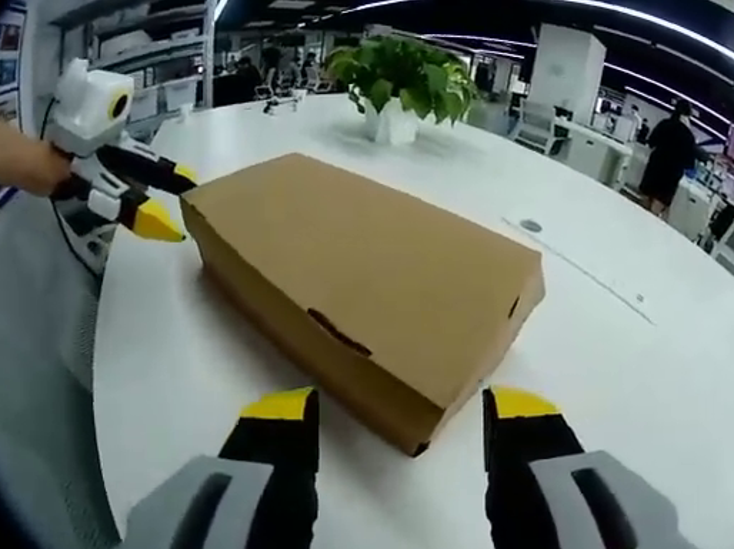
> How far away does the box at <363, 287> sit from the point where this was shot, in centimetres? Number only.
16.0
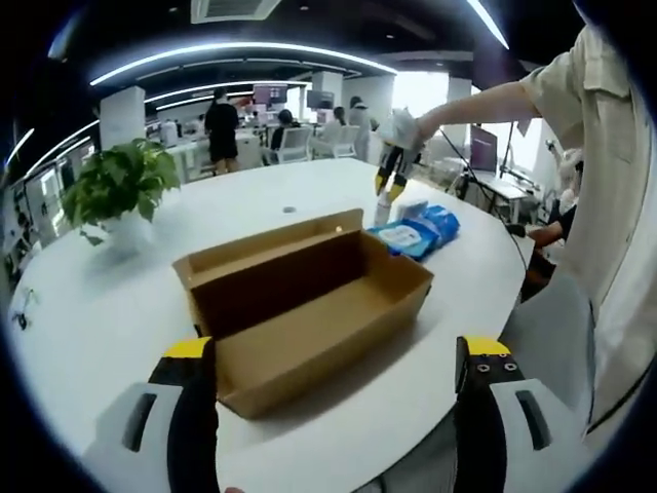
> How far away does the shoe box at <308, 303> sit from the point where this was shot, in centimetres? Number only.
33.7
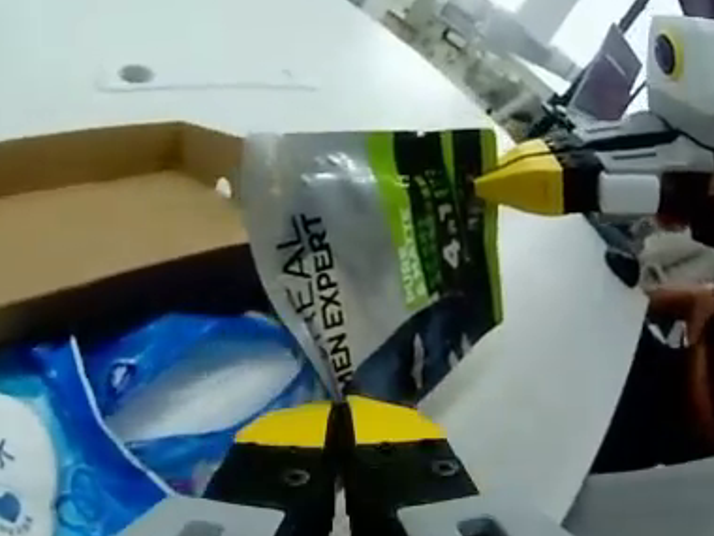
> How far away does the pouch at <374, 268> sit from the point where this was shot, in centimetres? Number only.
14.7
